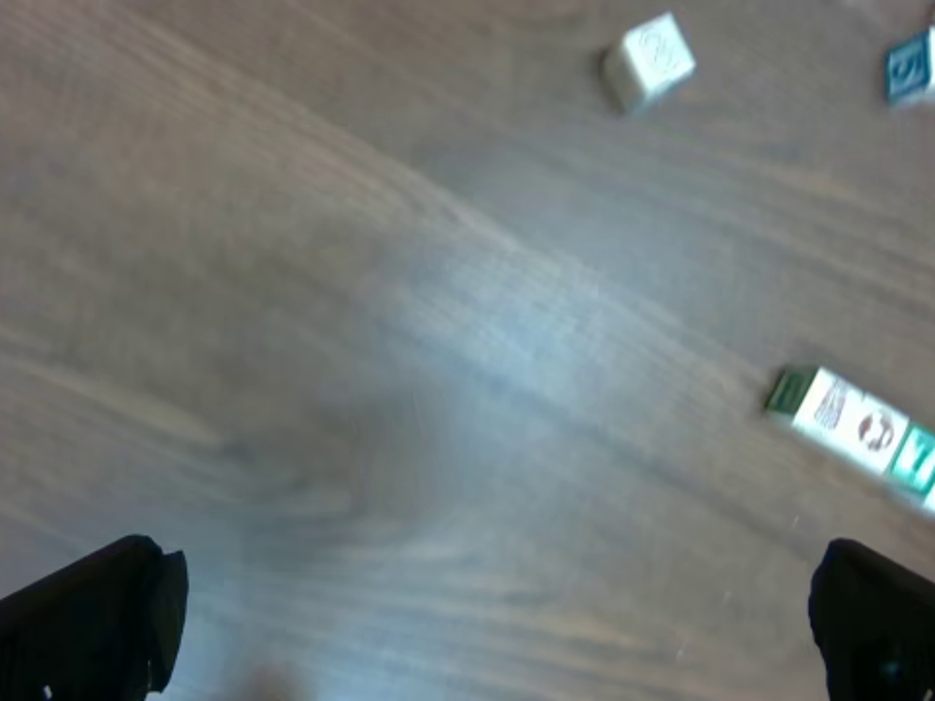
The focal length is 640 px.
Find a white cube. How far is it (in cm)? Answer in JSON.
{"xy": [649, 61], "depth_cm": 31.1}
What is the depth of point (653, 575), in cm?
34.3
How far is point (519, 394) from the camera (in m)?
0.332
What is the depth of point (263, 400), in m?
0.313
